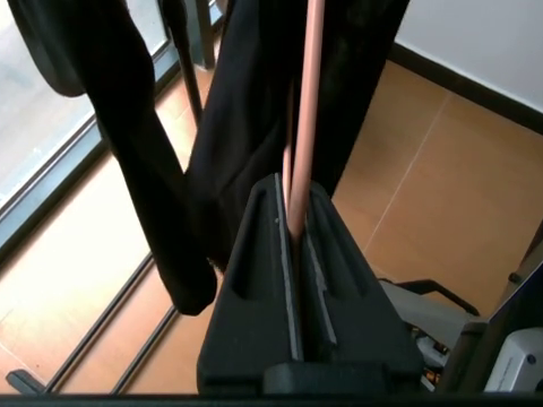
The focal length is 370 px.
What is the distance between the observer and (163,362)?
103.9 cm

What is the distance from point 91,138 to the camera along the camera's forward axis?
4.074ft

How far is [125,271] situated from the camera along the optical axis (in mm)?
1125

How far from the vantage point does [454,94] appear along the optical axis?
4.890ft

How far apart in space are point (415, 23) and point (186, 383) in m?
1.439

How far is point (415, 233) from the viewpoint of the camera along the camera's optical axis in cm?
125.2

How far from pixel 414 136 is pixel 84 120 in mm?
1198

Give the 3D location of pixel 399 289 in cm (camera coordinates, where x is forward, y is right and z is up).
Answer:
(97.1, 33.3, -22.5)

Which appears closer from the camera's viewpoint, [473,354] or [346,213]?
[473,354]

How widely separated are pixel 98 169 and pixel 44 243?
0.296m

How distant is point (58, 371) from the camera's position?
3.283 ft

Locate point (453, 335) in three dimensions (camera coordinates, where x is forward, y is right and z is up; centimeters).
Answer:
(93.1, 45.3, -33.0)

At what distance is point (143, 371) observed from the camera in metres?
1.026

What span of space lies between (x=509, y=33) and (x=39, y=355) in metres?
1.771

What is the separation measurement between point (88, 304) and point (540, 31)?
64.54 inches

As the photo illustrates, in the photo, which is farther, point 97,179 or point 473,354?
point 97,179

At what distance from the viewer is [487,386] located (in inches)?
12.92

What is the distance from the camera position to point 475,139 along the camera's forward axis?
1416mm

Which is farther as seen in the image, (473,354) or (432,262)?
(432,262)

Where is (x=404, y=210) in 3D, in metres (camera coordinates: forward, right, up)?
(1.283, 0.455, -0.025)

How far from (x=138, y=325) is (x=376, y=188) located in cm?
89.3
